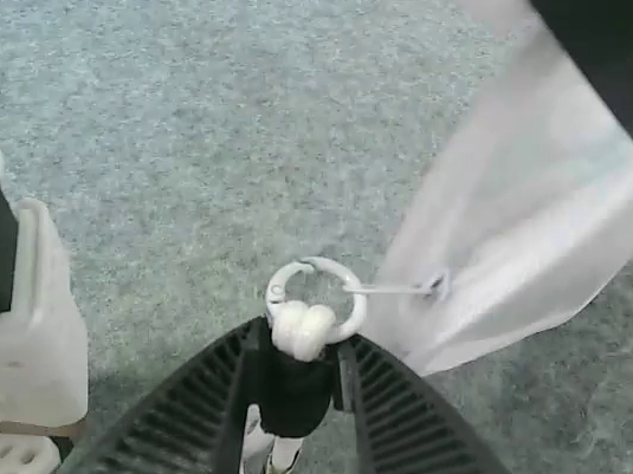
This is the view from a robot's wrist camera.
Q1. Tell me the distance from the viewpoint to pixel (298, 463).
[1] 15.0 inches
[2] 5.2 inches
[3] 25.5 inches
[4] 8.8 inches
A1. [4] 8.8 inches

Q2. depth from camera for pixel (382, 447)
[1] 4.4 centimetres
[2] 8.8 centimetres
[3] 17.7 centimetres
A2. [2] 8.8 centimetres

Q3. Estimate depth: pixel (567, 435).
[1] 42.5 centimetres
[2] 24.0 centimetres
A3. [2] 24.0 centimetres

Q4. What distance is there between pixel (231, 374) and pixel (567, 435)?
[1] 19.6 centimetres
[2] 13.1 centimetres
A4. [1] 19.6 centimetres

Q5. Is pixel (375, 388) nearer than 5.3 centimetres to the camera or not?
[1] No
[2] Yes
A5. [1] No

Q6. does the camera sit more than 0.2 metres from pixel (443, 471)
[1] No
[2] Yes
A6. [1] No

